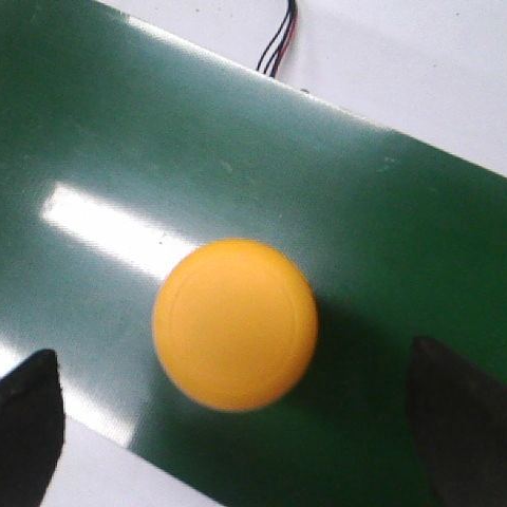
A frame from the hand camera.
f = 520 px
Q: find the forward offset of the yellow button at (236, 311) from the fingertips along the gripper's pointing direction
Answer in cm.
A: 1.3 cm
